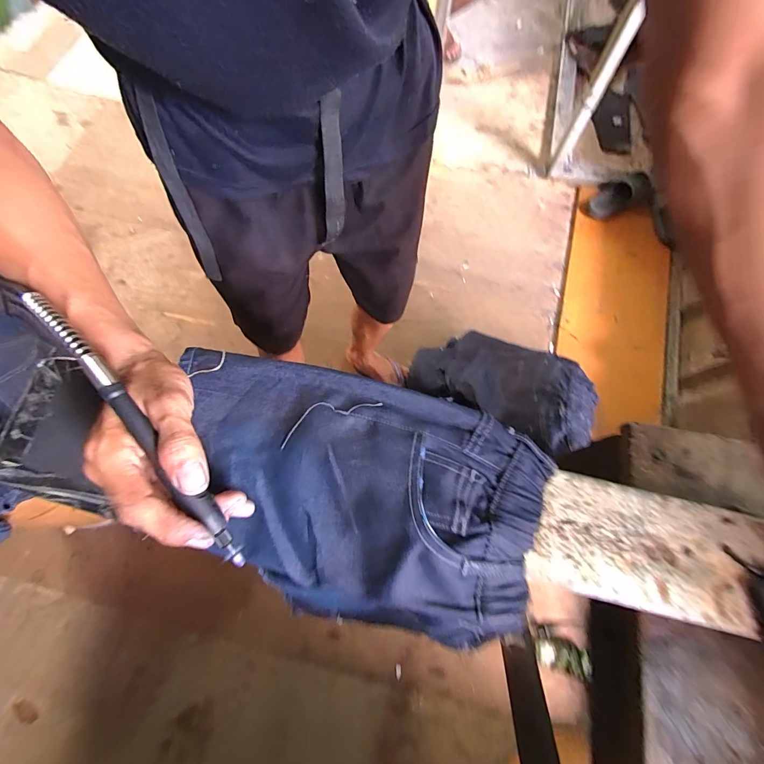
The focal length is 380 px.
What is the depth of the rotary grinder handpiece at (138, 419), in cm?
25.4
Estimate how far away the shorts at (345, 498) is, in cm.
30.6
